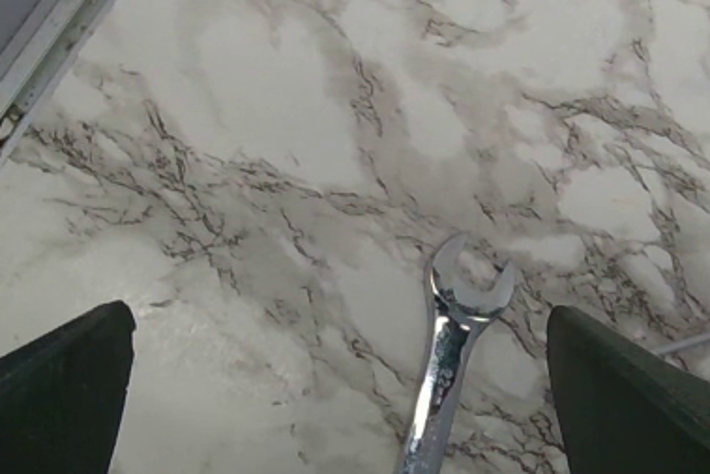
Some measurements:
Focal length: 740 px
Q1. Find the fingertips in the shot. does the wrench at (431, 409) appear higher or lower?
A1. lower

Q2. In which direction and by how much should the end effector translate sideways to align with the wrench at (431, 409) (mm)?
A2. right: 34 mm

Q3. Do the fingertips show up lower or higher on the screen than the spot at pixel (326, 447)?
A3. higher

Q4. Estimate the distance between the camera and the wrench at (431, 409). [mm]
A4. 335 mm

